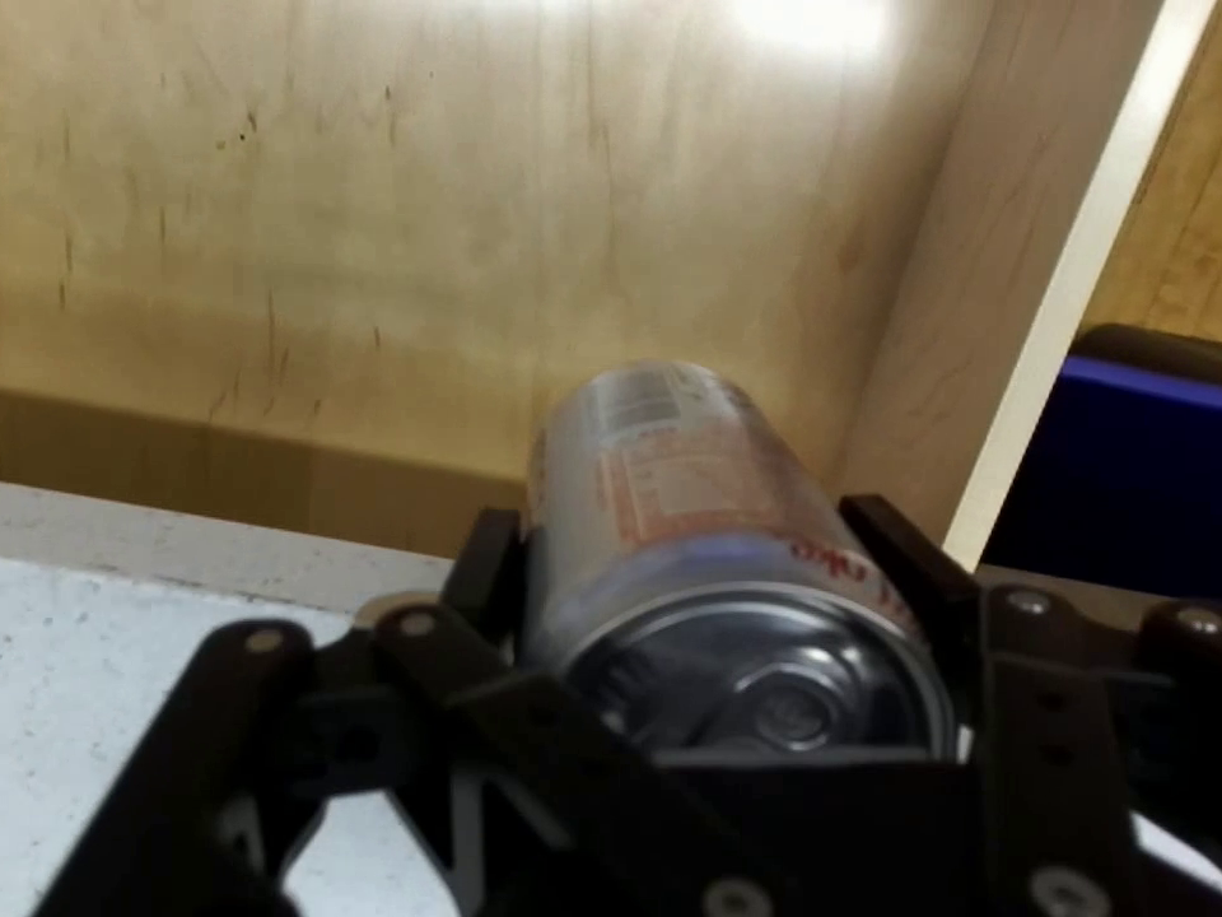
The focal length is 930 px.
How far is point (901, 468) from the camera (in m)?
0.315
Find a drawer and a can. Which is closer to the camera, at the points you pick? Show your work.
Drawer: at (189, 256), depth ≈ 34.3 cm
Can: at (721, 622), depth ≈ 12.2 cm
Depths: 12.2 < 34.3
Closer: can
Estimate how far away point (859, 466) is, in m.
0.346
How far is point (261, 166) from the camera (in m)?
0.331
